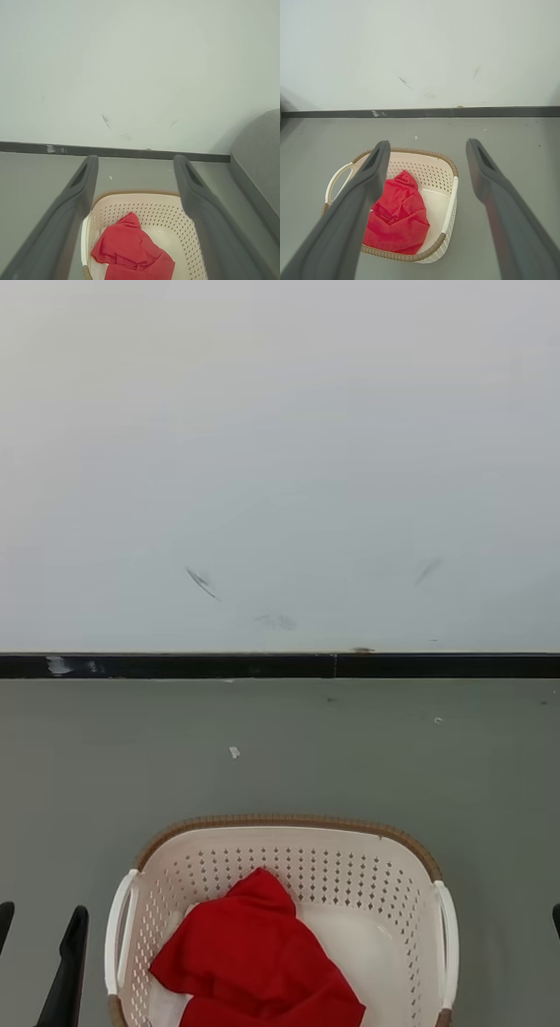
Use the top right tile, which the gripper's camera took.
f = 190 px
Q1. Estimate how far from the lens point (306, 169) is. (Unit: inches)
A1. About 28.9 in.

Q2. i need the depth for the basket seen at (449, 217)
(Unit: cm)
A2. About 33.5 cm.

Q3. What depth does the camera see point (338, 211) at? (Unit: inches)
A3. About 2.6 in.

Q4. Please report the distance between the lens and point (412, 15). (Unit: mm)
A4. About 489 mm.

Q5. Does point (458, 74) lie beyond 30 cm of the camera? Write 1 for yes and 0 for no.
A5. 1

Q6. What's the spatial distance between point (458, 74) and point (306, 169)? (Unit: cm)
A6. About 66.0 cm.

